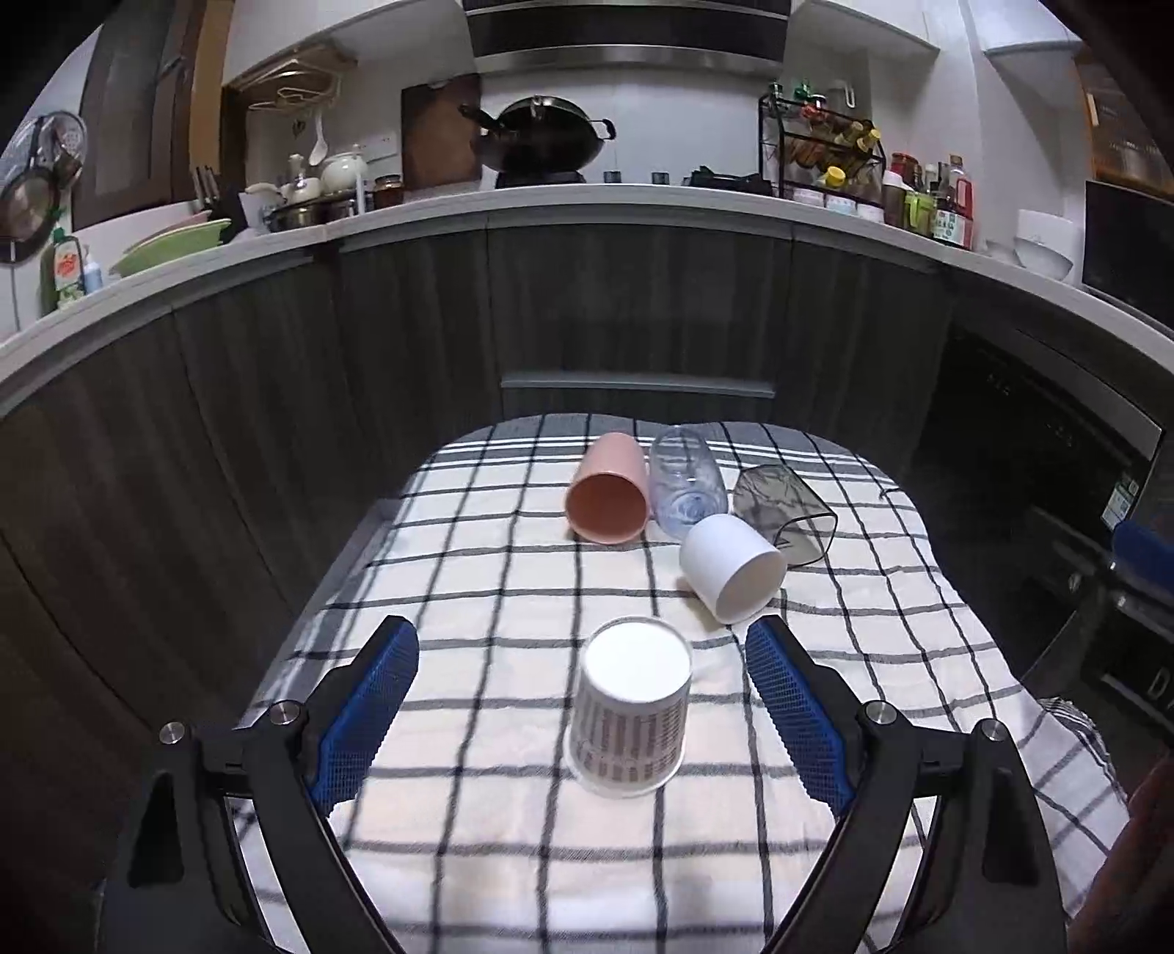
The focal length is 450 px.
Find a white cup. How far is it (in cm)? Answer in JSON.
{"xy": [734, 567], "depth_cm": 29.2}
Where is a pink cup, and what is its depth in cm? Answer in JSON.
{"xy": [608, 487], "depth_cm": 40.6}
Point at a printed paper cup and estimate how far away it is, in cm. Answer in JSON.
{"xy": [630, 708], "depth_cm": 17.9}
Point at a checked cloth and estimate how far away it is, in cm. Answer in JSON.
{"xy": [478, 587], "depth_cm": 36.0}
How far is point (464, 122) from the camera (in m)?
0.99
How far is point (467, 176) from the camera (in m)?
1.11
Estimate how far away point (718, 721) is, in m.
0.26
